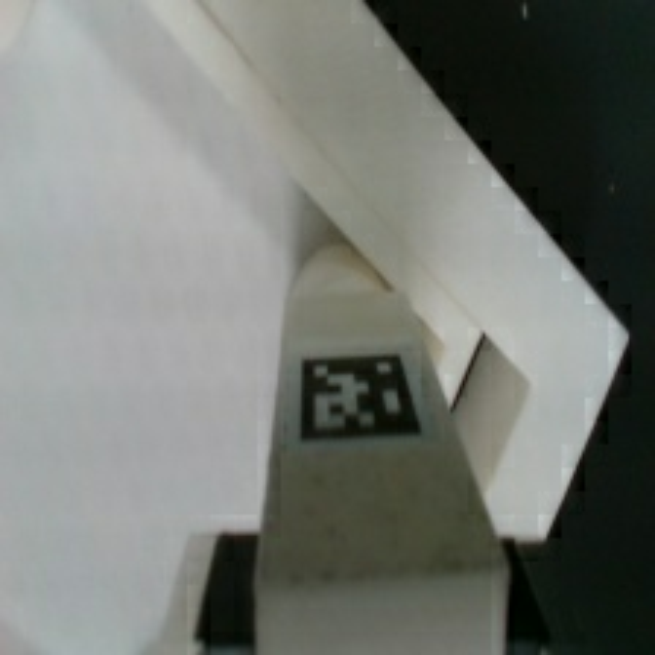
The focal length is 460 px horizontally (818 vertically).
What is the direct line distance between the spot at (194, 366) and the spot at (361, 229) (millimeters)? About 61 mm, straight-line.
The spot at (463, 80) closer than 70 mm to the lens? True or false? False
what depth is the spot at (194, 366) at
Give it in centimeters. Roughly 14 cm from the viewpoint.
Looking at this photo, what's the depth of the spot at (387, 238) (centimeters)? 11 cm from the camera.
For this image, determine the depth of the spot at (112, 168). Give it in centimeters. Estimated at 13 cm.
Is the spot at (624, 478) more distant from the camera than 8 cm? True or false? True
